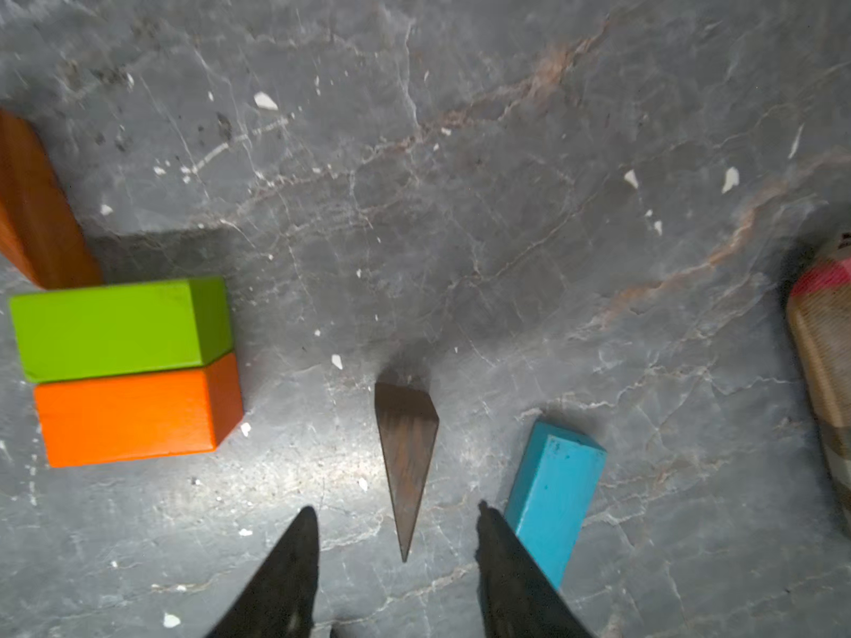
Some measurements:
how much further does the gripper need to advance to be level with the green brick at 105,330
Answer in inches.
1.8 inches
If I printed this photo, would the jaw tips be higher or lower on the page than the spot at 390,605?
Higher
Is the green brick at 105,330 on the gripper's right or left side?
Left
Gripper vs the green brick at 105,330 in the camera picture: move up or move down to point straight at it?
Up
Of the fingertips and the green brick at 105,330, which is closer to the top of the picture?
The green brick at 105,330
